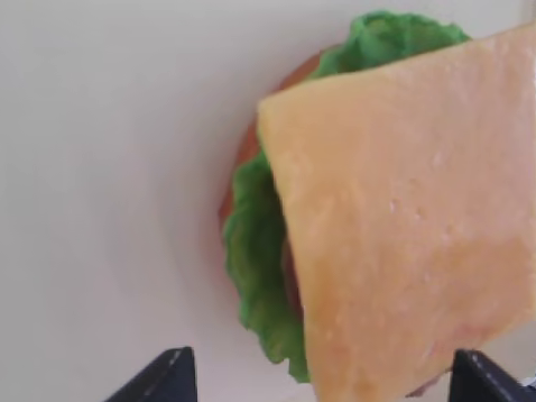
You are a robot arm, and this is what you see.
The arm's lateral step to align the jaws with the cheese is 0.022m to the right.
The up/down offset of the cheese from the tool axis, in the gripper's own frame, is 0.027m up.
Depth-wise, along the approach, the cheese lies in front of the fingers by 0.029m.
